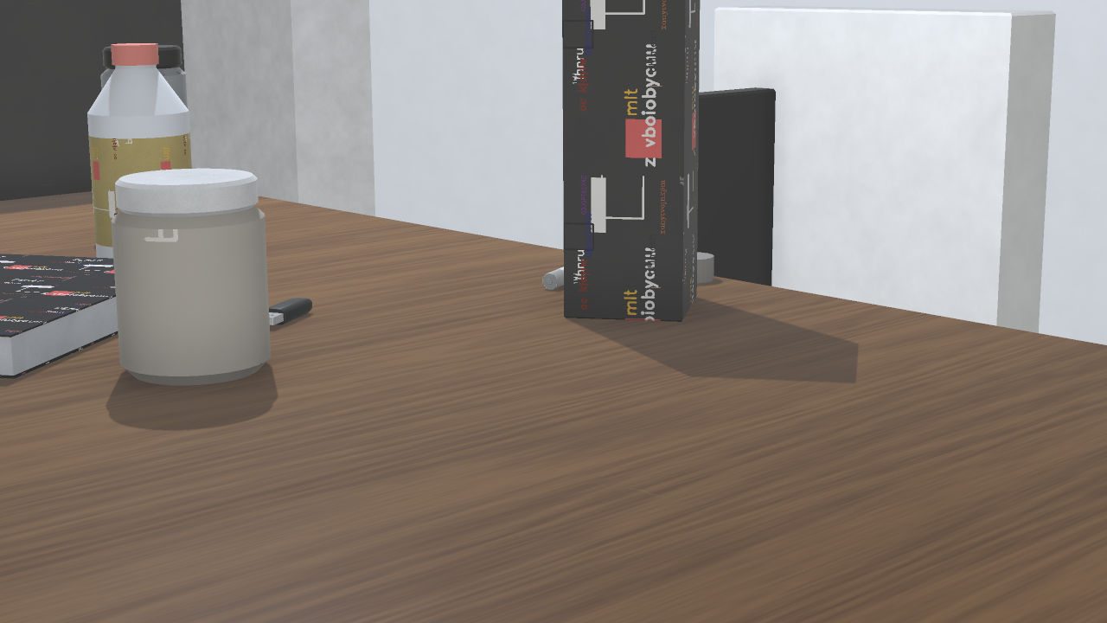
Say whether the USB stick located at (289, 310) is located less than 48cm from the camera that shot this. Answer: No.
What's the range from the camera to pixel (560, 226), in centimeters? Answer: 461.8
Distance from pixel (560, 226) to the USB stick located at (289, 310), in centimeters? Answer: 370.8
Which is farther from the spot the photo was taken from, the jar located at (190, 276) or pixel (617, 243)? Answer: pixel (617, 243)
Say the depth of pixel (142, 103). (Unit: centimeters) Answer: 107.0
Can you tell how far pixel (693, 238) is from the camera, in centimeters? Answer: 95.7
Give the depth of pixel (760, 209) relative to the camera. (Unit: centimeters) Answer: 252.7
In the actual world, pixel (954, 165) is how far from the jar located at (190, 276), in centimeters? Answer: 169.8
